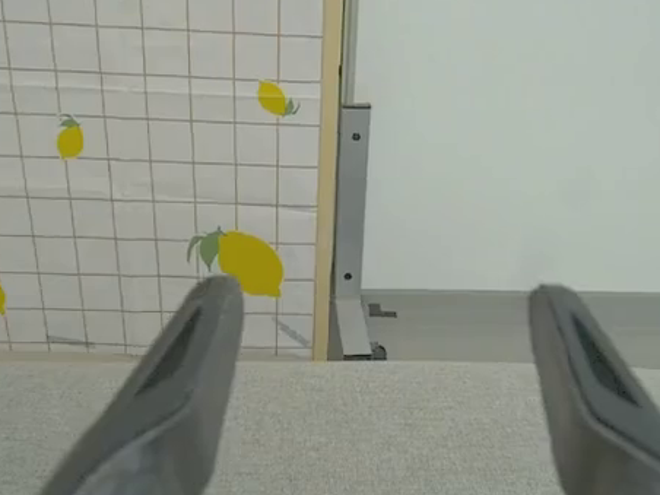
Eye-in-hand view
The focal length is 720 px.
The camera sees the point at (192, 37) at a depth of 31 in.
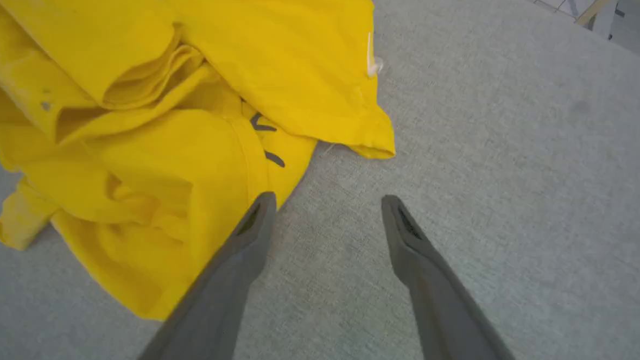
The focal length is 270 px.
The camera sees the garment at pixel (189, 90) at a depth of 5 in.
